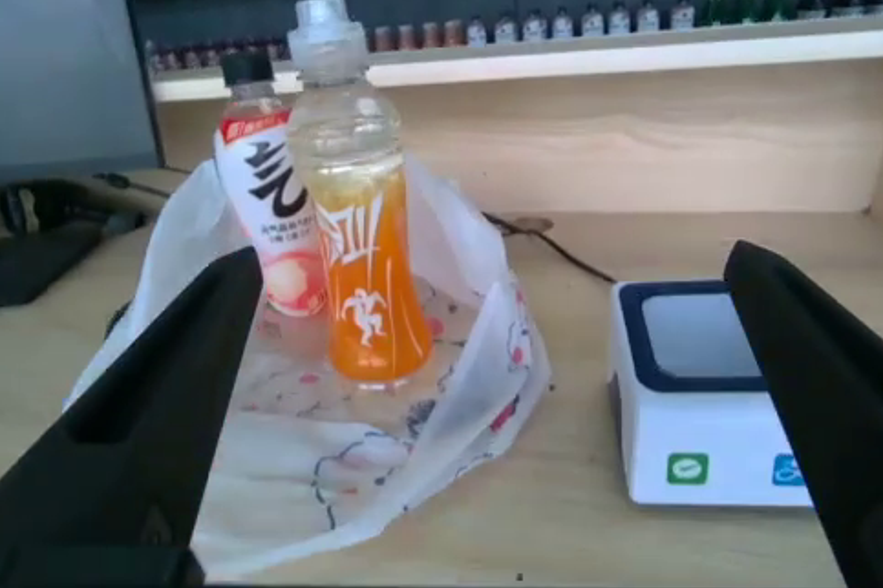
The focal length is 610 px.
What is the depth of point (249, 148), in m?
0.380
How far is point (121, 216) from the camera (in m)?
0.743
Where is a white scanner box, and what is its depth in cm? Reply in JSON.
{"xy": [706, 453], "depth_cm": 28.1}
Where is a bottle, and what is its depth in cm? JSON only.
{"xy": [344, 121], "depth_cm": 32.3}
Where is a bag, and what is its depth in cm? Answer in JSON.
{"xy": [340, 453], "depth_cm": 35.4}
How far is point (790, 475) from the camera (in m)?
0.279
